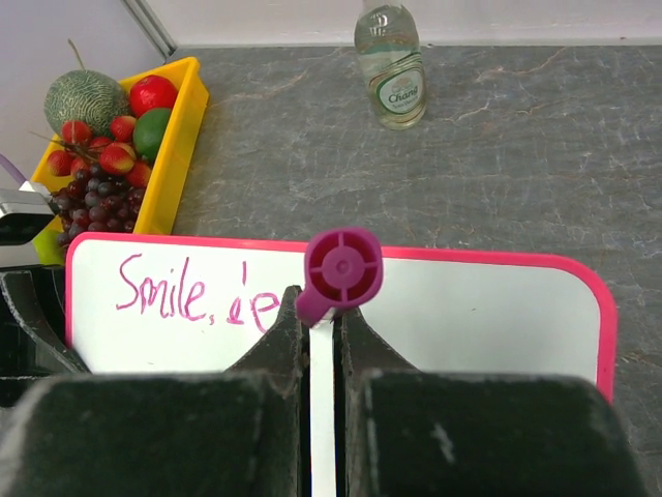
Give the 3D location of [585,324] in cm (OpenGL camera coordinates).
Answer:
(10.6, -3.1, -16.5)

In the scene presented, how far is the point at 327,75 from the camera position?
0.587 m

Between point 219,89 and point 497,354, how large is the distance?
0.626m

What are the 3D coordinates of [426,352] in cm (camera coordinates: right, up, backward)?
(4.7, -4.9, -19.2)

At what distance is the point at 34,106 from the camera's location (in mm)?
671

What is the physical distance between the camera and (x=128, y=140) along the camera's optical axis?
22.56 inches

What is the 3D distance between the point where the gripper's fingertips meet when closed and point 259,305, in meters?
0.095

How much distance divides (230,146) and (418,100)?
0.271 metres

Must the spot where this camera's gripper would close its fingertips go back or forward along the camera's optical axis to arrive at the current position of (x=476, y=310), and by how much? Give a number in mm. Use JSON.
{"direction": "forward", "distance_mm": 34}

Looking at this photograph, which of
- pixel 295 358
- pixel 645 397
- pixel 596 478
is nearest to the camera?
pixel 596 478

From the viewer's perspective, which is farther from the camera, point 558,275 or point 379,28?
point 379,28

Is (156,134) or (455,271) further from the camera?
(156,134)

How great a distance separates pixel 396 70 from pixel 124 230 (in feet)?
1.211

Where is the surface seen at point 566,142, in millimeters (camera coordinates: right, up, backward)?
(239, 107, -403)

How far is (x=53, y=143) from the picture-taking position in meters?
0.616

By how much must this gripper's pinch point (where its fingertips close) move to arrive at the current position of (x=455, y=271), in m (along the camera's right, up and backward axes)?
(0.061, 0.008, -0.039)

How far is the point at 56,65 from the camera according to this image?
0.685 meters

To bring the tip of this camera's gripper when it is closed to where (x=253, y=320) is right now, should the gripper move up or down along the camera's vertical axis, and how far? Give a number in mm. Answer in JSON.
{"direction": "down", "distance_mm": 23}

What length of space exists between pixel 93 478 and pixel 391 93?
1.479ft

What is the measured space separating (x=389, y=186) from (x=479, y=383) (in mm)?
423

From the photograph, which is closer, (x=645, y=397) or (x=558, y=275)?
(x=558, y=275)

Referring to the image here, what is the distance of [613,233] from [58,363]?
0.455m

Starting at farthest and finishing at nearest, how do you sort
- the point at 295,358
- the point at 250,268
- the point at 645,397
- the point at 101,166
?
the point at 101,166, the point at 645,397, the point at 250,268, the point at 295,358

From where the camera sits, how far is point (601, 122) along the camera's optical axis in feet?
1.319

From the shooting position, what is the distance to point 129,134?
572 millimetres

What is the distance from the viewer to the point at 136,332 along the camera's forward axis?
0.909 ft

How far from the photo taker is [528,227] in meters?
0.372
